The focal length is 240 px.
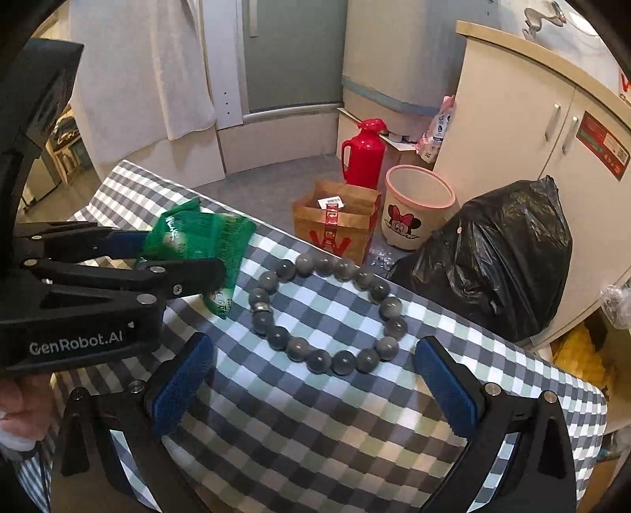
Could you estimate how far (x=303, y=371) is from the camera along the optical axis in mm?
111

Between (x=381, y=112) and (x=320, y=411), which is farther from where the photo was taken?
(x=381, y=112)

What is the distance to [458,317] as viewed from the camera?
0.124 metres

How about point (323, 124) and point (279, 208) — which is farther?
point (323, 124)

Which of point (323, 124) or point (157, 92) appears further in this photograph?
point (323, 124)

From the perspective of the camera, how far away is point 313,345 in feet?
0.392

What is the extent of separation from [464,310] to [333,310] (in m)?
0.496

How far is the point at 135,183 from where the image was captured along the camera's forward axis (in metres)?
0.189

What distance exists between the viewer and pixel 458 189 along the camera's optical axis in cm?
66.6

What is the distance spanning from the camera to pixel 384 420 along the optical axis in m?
0.095

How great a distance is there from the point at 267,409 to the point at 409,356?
2.95 inches

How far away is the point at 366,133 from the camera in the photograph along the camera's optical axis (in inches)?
27.30

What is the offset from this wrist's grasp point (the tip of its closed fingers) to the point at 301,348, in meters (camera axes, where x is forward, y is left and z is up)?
(-0.016, 0.008, -0.004)

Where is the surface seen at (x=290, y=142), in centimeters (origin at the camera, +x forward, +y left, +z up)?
(108.5, 12.1, 60.2)

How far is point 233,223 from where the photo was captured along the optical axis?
145 mm

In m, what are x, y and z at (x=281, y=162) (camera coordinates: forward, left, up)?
(1.160, 0.174, 0.524)

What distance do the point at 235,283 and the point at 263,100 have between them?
3.499 feet

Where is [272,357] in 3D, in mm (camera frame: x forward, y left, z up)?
(115, 21, -46)

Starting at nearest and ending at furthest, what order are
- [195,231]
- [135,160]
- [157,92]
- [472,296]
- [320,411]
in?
[320,411]
[195,231]
[472,296]
[157,92]
[135,160]

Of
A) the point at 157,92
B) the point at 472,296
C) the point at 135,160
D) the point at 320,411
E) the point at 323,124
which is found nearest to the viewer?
the point at 320,411

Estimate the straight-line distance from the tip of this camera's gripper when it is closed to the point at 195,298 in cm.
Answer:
7.5

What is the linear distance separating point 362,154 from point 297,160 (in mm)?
532

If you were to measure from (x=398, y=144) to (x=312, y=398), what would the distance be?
870mm

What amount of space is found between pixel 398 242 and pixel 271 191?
0.577 meters

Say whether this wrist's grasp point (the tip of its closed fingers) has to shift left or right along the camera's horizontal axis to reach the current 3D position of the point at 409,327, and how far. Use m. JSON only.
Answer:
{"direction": "right", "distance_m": 0.049}

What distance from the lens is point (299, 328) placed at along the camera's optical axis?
125 millimetres

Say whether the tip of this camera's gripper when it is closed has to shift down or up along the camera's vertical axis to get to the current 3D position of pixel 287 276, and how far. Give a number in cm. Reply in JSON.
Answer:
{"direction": "up", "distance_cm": 3.0}
